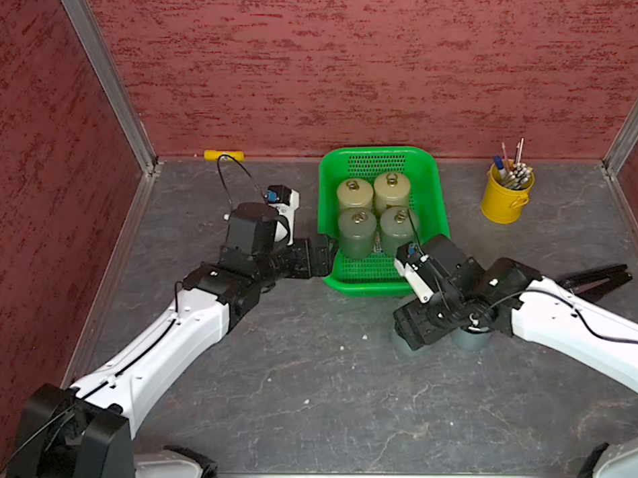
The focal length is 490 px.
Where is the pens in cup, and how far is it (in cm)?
(515, 175), 97.6 cm
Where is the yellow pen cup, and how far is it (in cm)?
(500, 203), 106.1 cm
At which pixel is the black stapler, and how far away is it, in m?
(607, 277), 0.998 m
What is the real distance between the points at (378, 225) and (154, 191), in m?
0.582
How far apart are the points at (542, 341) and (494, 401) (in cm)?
37.7
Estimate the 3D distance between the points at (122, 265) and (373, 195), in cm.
57.2
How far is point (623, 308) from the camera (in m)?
0.998
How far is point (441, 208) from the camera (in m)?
1.014
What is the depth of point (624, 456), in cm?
59.6
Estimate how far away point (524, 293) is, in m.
0.553
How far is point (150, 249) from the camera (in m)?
1.064
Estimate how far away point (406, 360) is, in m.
0.910
